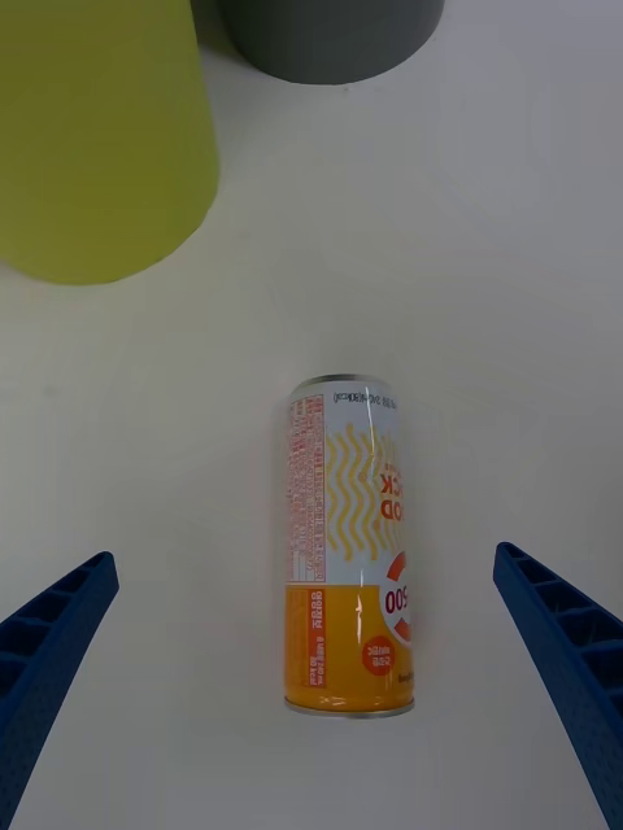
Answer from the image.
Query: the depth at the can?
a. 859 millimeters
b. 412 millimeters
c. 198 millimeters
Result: c. 198 millimeters
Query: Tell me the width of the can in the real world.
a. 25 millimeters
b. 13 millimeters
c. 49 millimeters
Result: c. 49 millimeters
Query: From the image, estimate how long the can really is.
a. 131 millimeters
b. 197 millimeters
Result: a. 131 millimeters
